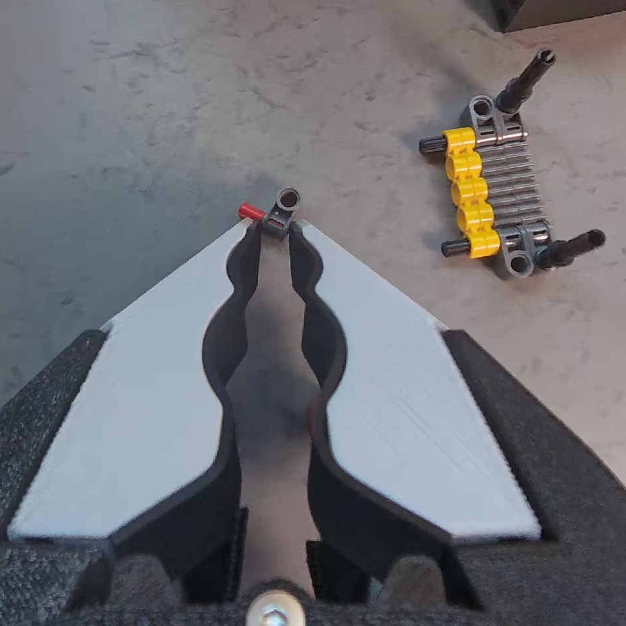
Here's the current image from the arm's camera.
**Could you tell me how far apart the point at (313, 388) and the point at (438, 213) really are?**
64 mm

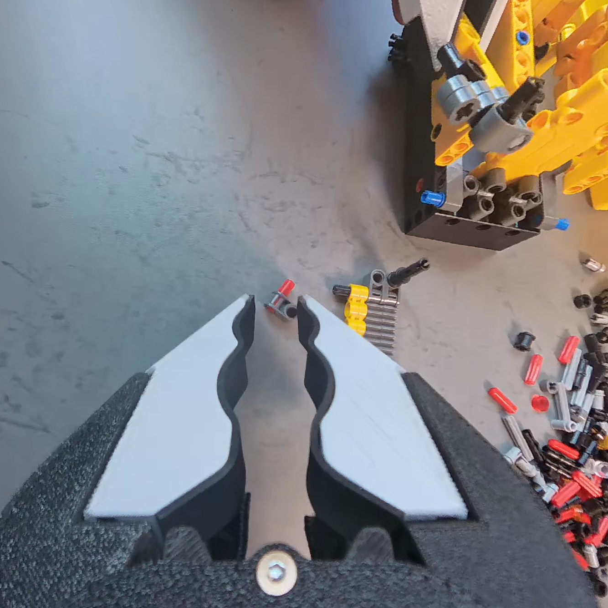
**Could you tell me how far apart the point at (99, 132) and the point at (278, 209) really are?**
81 mm

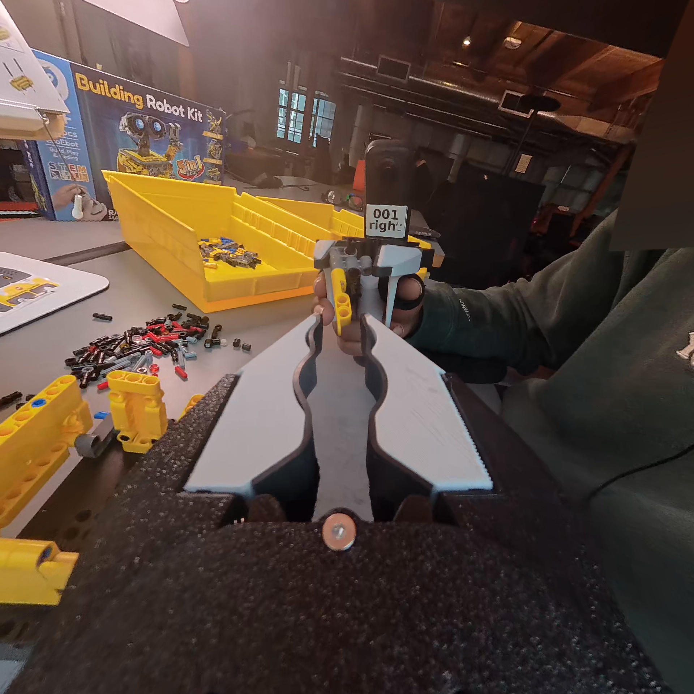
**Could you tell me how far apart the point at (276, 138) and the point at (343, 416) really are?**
5324 mm

